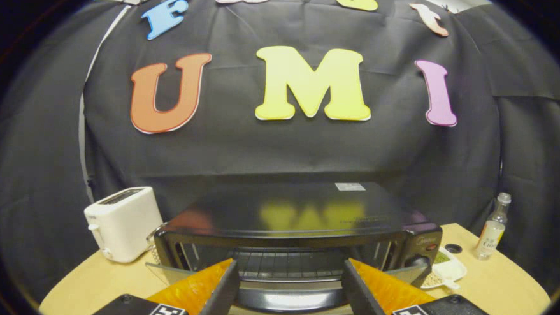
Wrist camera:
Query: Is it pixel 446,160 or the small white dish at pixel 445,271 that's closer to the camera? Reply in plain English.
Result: It looks like the small white dish at pixel 445,271 is nearer.
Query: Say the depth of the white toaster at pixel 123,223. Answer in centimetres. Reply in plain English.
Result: That's 33.9 centimetres.
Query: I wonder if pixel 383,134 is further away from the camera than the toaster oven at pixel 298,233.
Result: yes
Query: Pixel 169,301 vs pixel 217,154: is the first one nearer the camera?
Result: yes
